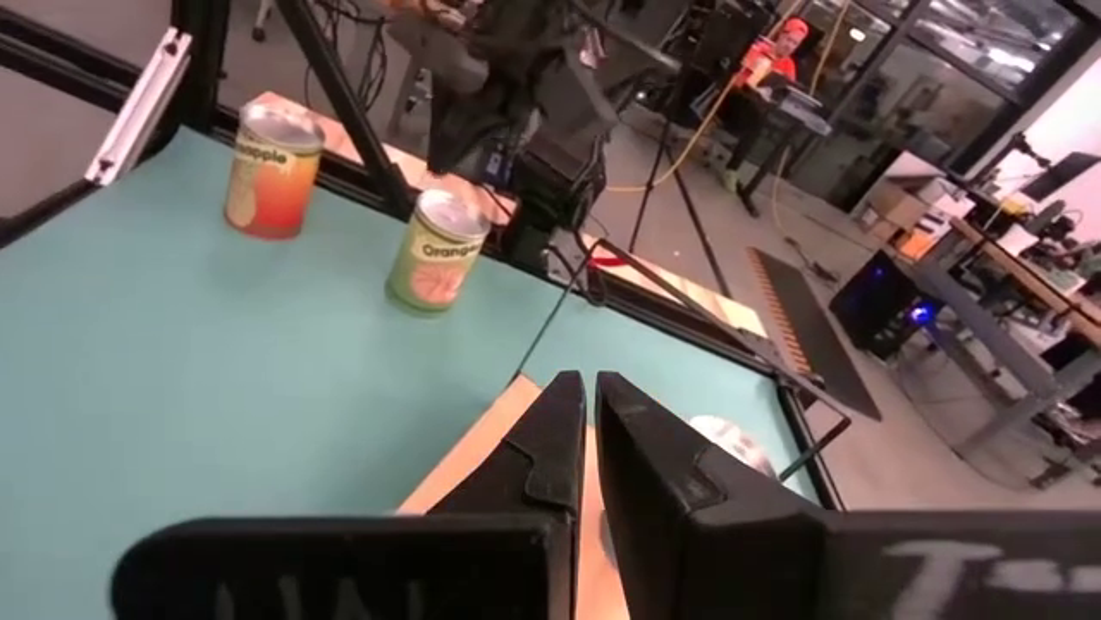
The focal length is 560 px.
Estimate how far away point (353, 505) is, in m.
0.351
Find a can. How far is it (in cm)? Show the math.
Pixel: (281, 136)
Opposite edges: (262, 236), (285, 110)
Apparent size = √((285 − 262)² + (236 − 110)²) = 128 px
Actual size ≈ 11.0 cm
Distance from the camera = focal length × actual size / apparent size = 560 × 11.0 / 128 = 48.1 cm
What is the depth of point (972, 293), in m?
3.337
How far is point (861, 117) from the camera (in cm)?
429.0
